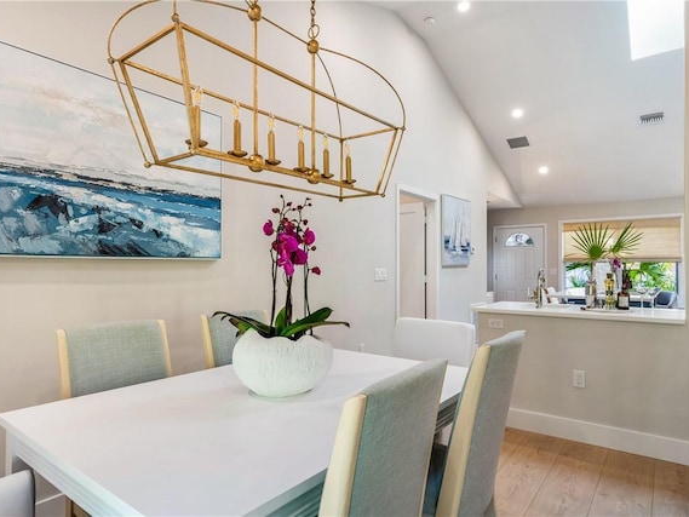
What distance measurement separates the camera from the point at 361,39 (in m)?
3.96

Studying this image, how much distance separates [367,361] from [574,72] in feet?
14.7

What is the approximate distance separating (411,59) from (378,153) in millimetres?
1268

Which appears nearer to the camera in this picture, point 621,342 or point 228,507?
point 228,507

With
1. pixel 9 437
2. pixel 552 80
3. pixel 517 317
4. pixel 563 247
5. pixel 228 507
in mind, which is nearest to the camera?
pixel 228 507

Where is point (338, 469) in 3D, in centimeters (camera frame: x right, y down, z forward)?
(-1, 40, 82)

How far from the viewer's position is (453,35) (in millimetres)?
4718

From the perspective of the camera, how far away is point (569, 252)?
8.15m

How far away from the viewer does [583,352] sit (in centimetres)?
300

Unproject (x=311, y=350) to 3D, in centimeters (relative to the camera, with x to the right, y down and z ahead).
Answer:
(-11, 32, 149)

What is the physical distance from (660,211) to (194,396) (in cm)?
825

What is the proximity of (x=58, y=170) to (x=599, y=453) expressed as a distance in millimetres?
3404

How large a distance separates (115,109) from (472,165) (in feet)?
15.9

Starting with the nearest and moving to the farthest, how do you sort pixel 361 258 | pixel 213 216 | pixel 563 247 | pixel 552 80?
1. pixel 213 216
2. pixel 361 258
3. pixel 552 80
4. pixel 563 247

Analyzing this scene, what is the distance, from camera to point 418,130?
4.76 metres

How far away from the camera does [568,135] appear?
5.83 metres

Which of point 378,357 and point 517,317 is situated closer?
point 378,357

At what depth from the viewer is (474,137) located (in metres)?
6.04

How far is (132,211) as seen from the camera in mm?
2206

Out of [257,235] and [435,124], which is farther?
[435,124]

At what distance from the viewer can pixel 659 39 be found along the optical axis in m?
4.56

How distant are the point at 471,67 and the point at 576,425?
3958mm

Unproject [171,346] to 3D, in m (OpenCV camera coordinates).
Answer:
(-0.98, 0.50, 2.44)
